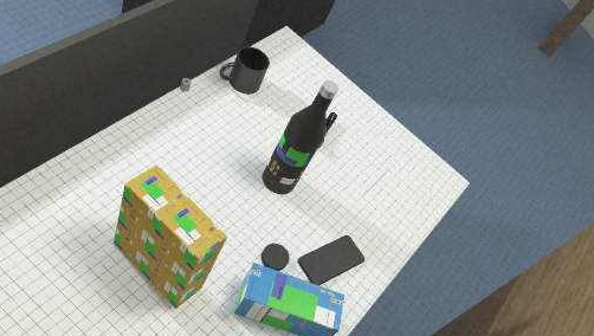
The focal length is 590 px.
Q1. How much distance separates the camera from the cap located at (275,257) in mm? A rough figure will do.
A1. 1152 mm.

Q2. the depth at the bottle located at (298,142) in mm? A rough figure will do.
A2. 1130 mm.

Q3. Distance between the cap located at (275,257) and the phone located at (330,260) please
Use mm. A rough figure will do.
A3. 122 mm.

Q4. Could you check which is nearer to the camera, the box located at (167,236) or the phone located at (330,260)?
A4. The box.

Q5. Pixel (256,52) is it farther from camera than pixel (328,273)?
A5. Yep.

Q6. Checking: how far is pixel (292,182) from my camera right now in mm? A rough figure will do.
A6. 1236 mm.

